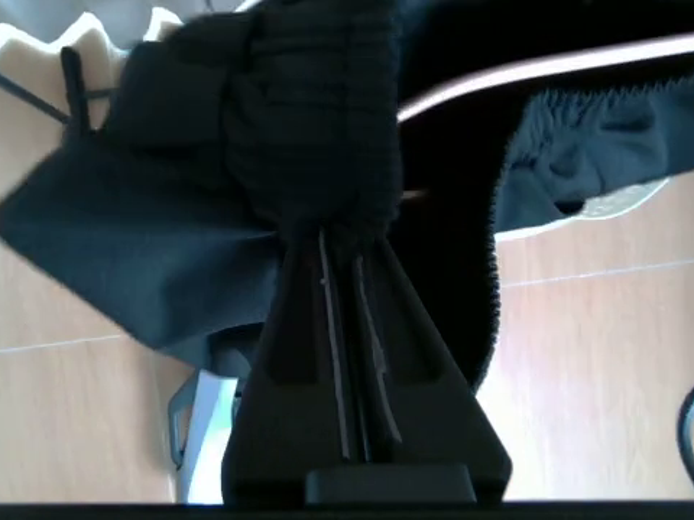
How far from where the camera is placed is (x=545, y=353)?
4.469 feet

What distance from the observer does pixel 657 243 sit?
141.0cm

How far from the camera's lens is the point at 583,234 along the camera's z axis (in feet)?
4.48

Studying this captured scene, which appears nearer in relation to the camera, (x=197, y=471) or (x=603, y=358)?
(x=197, y=471)

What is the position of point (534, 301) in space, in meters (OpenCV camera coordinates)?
(0.508, 0.112, 1.349)

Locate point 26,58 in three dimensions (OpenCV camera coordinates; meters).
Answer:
(-0.774, -0.489, 1.060)

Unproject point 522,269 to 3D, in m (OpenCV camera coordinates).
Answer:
(0.471, 0.024, 1.332)

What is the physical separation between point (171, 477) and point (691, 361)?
1.51 metres

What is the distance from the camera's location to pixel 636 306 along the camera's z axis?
1.41 meters

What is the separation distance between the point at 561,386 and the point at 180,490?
1043mm

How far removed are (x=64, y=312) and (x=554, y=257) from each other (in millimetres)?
1340

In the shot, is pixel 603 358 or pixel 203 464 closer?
pixel 203 464

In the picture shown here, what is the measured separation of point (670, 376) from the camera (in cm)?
144.2

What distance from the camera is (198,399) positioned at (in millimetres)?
1035

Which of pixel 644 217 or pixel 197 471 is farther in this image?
pixel 644 217

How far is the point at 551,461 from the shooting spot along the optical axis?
138.1 cm

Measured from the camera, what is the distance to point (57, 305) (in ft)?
3.90

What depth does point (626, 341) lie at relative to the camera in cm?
141.1

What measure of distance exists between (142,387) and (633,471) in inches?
55.94

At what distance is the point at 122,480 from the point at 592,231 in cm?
145.5

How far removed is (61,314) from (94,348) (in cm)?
12.8
